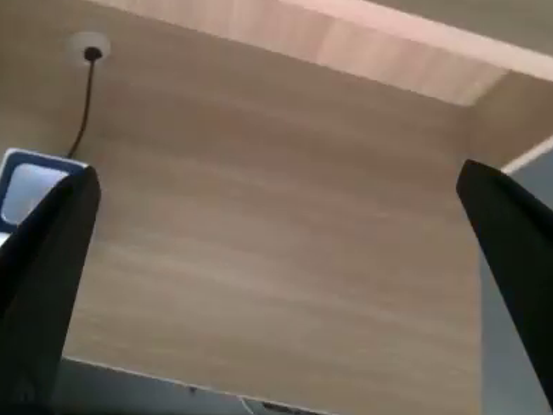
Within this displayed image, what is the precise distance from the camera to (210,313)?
0.53 metres

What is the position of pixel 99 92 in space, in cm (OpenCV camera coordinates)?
(-23.8, -15.5, 59.6)

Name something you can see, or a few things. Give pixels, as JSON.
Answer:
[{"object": "scanner", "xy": [23, 197]}]

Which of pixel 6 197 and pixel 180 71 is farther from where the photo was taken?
pixel 180 71

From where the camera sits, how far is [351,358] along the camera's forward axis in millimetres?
558

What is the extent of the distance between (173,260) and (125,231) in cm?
6.8

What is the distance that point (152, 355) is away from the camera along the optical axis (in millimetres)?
501

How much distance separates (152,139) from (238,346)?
28.3cm

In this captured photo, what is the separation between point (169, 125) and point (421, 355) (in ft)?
1.42

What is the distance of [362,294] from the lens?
1.939 feet

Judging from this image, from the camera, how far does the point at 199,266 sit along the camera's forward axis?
54.9 cm

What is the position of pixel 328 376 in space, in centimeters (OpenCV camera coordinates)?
(6.0, 19.7, 54.3)

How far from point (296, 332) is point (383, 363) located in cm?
11.3

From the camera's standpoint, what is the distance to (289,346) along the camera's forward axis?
1.784 ft

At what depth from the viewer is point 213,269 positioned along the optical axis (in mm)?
553

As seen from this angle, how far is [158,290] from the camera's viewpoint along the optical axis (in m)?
0.53
